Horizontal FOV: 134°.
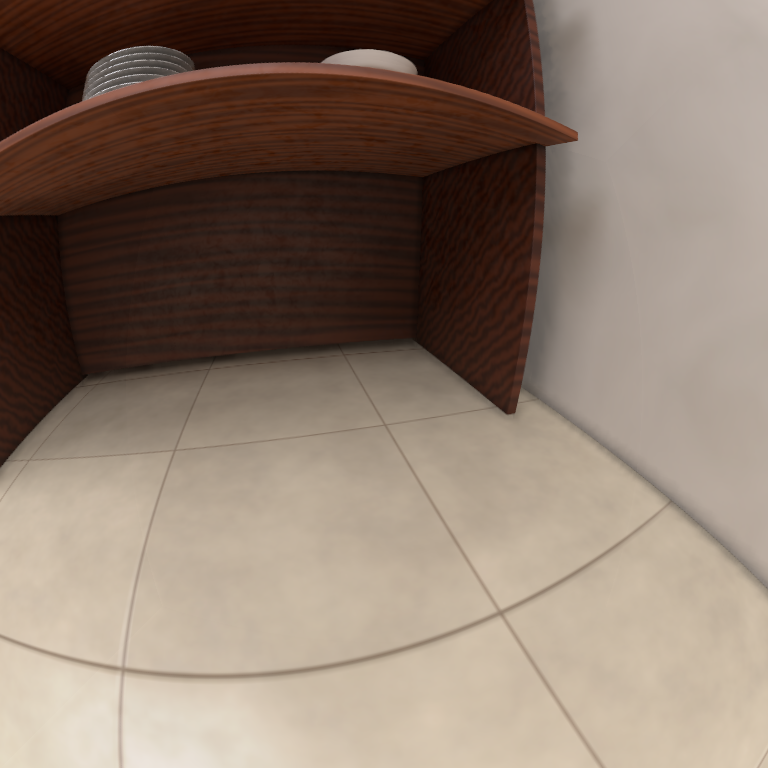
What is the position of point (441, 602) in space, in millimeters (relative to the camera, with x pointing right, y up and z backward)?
(76, -288, -363)

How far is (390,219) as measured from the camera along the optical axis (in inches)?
44.00

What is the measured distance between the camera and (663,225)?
1.421ft

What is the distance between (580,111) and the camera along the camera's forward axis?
1.691 feet

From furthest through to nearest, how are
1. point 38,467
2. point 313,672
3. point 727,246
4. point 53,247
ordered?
1. point 53,247
2. point 38,467
3. point 727,246
4. point 313,672

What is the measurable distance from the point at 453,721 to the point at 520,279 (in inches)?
32.11

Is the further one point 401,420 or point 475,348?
point 475,348

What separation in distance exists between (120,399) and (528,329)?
1.219m

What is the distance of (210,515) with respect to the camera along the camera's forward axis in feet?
1.571

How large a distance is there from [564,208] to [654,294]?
1.118 feet

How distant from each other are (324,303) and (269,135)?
67.4 cm

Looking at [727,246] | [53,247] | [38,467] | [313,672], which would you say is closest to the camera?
[313,672]

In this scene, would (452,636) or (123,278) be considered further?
(123,278)

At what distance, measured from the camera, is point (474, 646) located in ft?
0.982

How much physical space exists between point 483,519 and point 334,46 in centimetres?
153.5

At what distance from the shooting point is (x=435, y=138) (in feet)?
2.011

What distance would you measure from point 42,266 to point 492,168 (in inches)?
58.45

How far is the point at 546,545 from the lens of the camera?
1.435 feet

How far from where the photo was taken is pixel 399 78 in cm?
34.3

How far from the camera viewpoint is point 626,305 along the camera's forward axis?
0.572 meters

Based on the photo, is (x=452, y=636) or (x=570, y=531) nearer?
(x=452, y=636)

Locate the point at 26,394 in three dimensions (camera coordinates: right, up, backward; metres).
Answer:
(-1.126, -0.033, -0.590)

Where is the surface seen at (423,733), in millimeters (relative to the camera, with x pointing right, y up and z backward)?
(41, -363, -200)
